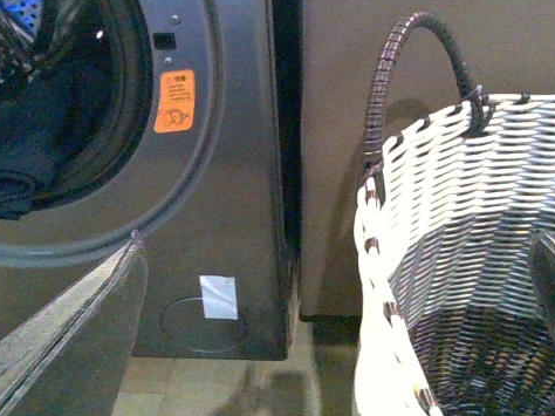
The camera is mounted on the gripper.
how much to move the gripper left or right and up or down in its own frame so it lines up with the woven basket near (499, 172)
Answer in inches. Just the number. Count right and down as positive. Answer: [6.4, 5.6]
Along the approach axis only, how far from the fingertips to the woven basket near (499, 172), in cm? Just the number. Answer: 23.9
